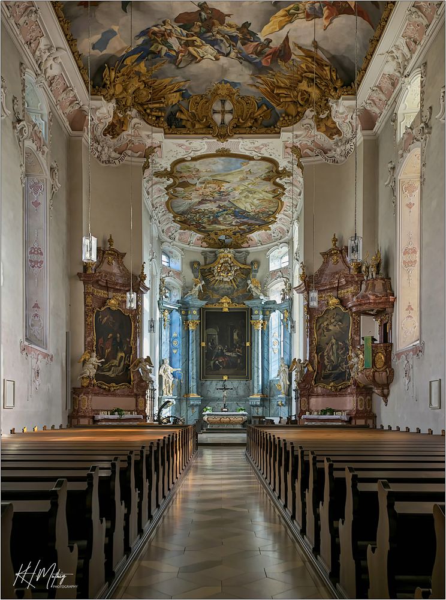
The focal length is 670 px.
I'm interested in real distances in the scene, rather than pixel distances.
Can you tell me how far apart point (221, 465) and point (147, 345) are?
26.7 ft

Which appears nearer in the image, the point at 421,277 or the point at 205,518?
the point at 205,518

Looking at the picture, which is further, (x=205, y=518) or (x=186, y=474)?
(x=186, y=474)

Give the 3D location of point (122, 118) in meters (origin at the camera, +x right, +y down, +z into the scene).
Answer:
(-2.73, -4.93, 18.19)

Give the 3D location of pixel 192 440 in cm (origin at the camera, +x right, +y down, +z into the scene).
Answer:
(-76, 345, 1641)

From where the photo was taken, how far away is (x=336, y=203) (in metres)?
19.0

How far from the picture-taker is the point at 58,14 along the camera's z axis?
516 inches

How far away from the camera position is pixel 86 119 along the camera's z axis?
16828 millimetres

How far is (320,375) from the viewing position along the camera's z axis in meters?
18.5

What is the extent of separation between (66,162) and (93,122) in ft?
4.54

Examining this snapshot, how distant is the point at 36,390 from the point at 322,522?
9302 mm

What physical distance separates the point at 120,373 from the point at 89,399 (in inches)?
66.2

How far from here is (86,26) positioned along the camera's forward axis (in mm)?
14625

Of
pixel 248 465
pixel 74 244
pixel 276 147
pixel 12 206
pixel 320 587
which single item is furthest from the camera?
pixel 276 147

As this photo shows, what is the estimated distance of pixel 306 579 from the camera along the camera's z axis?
196 inches

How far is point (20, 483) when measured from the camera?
14.2 ft

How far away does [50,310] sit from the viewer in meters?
14.8

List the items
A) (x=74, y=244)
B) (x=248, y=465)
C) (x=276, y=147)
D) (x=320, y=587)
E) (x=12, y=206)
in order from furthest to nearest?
(x=276, y=147)
(x=74, y=244)
(x=248, y=465)
(x=12, y=206)
(x=320, y=587)

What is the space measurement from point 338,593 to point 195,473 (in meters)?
8.28

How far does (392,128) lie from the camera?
15.1 m

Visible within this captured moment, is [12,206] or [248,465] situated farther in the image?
[248,465]

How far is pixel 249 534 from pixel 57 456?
203 cm

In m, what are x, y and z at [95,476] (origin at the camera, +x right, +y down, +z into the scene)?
(-0.78, 1.07, 4.06)
